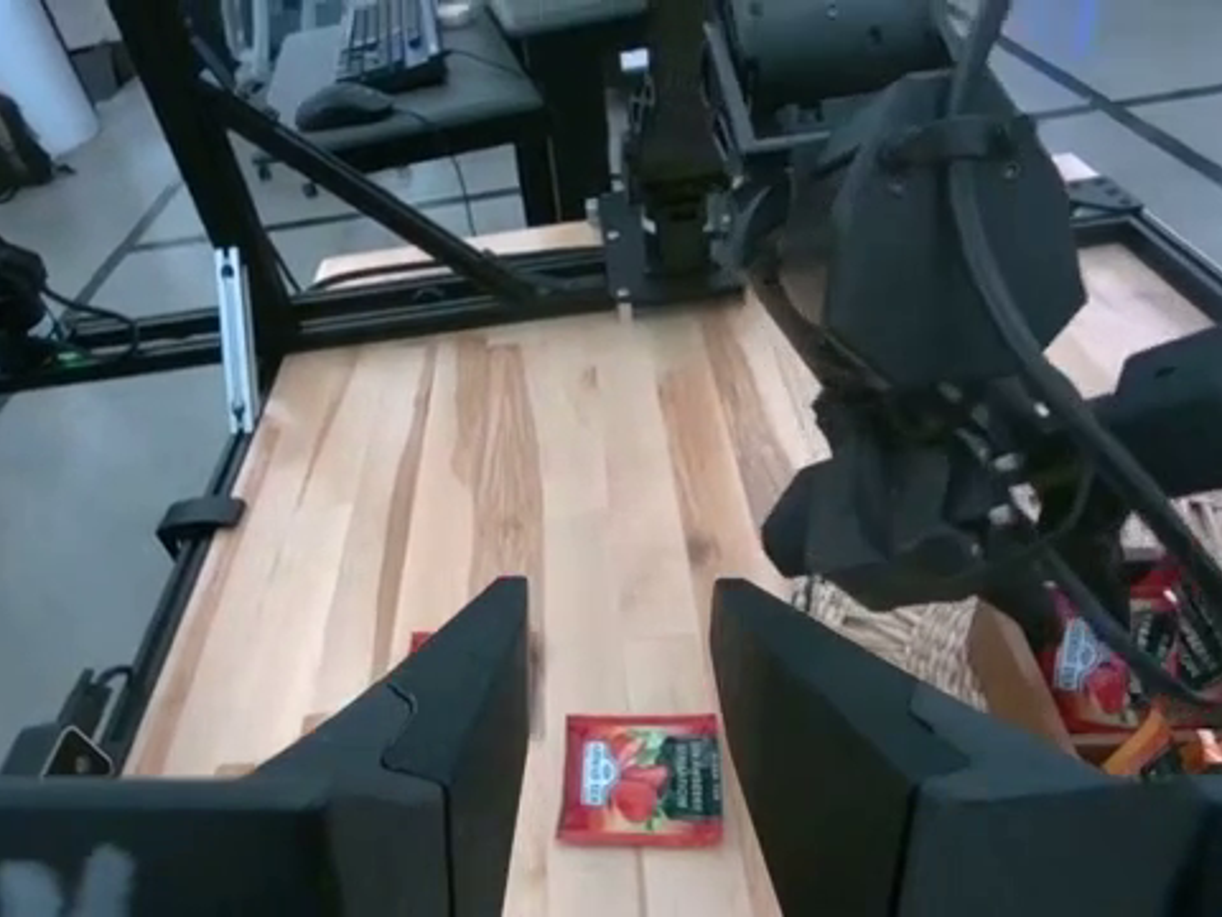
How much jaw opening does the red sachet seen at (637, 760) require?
7.2 cm
